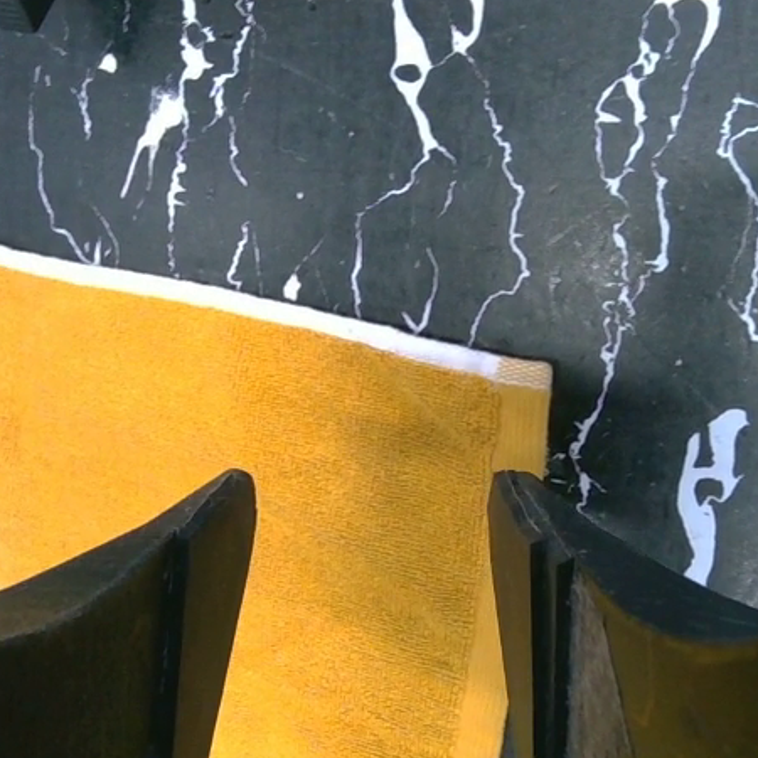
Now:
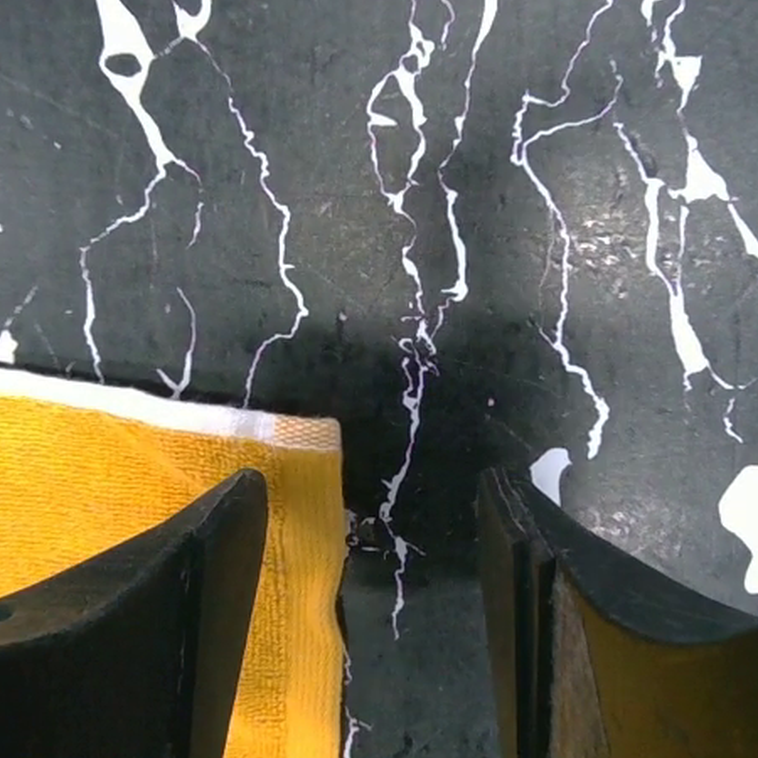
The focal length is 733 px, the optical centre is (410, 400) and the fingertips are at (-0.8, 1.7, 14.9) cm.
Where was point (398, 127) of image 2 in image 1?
[621, 123]
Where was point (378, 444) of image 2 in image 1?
[577, 389]
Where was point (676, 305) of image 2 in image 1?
out of view
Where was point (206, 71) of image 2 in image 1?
[470, 78]
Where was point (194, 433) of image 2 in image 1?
[433, 365]
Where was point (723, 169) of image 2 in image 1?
out of view
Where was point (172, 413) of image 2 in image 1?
[417, 348]
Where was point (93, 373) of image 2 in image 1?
[354, 312]
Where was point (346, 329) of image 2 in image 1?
[559, 290]
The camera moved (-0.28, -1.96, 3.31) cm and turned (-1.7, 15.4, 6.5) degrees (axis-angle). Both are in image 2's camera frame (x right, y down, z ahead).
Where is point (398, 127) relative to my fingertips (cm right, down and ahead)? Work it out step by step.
Match in image 1: (621, 123)
Lens distortion: small
With the camera's turn undone = (621, 123) rotated by (1.7, -15.4, -6.5) degrees = (387, 97)
Disparity in y = 97 − 127 = -30 px
Pixels from centre = 97 − 400 = -303 px
Depth = (focal length × move down − pixels from centre × move ahead) / disparity = (733 × (-1.96) − (-303) × 3.31) / (-30) = (-1436.68 − (-1002.93)) / (-30) = -433.75 / (-30) = 14.5 cm
Right of the camera = (x − centre x) × depth / focal length = (398 − 410) × 14.5 / 733 = -0.2 cm
Down from the camera = (y − centre y) × depth / focal length = (127 − 400) × 14.5 / 733 = -5.4 cm
Offset = (right, down, depth) − fingertips = (-0.2, -5.4, 14.5) − (-0.8, 1.7, 14.9) = (0.6, -7.1, -0.4) cm
Between the fingers? no
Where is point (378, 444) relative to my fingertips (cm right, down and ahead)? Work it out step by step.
Match in image 1: (577, 389)
Lens distortion: small
With the camera's turn undone = (577, 389) rotated by (1.7, -15.4, -6.5) degrees = (374, 360)
Disparity in y = 360 − 444 = -84 px
Pixels from centre = 360 − 400 = -40 px
Depth = (focal length × move down − pixels from centre × move ahead) / disparity = (733 × (-1.96) − (-40) × 3.31) / (-84) = (-1436.68 − (-132.4)) / (-84) = -1304.28 / (-84) = 15.5 cm
Right of the camera = (x − centre x) × depth / focal length = (378 − 410) × 15.5 / 733 = -0.7 cm
Down from the camera = (y − centre y) × depth / focal length = (444 − 400) × 15.5 / 733 = 0.9 cm
Offset = (right, down, depth) − fingertips = (-0.7, 0.9, 15.5) − (-0.8, 1.7, 14.9) = (0.1, -0.8, 0.6) cm
Between the fingers? maybe
